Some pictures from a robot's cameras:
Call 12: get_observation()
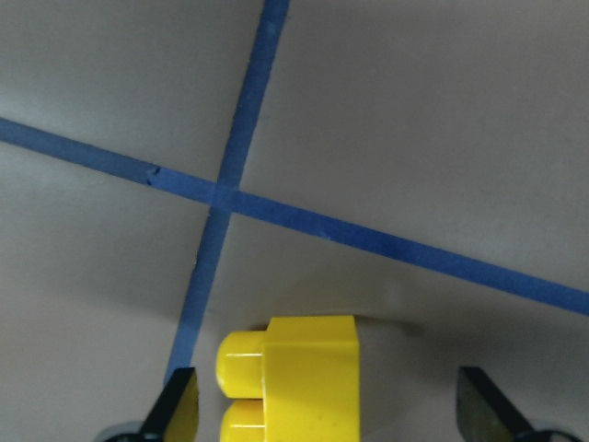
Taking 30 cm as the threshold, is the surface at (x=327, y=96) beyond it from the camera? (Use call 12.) no
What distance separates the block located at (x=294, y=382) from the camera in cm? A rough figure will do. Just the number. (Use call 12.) 17
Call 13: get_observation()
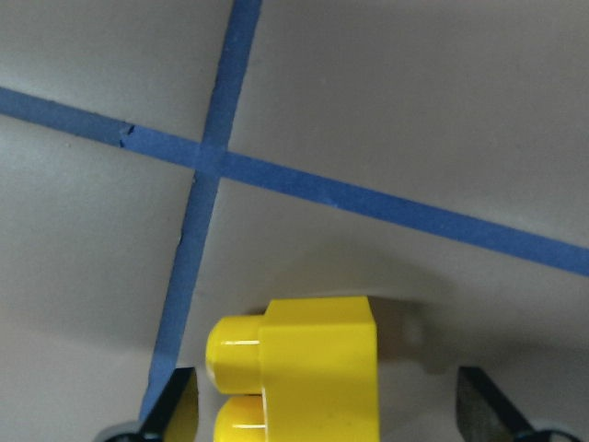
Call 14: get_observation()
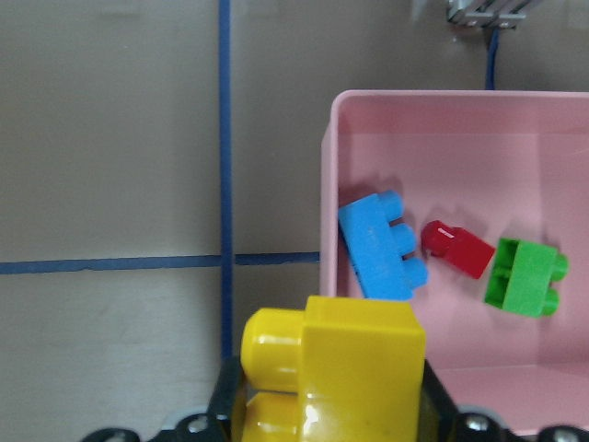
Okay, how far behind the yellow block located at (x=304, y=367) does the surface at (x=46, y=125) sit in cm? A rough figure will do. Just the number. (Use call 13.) 2
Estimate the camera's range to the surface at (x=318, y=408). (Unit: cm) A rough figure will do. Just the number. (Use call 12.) 17
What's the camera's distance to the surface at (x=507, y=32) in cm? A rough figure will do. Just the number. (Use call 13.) 15
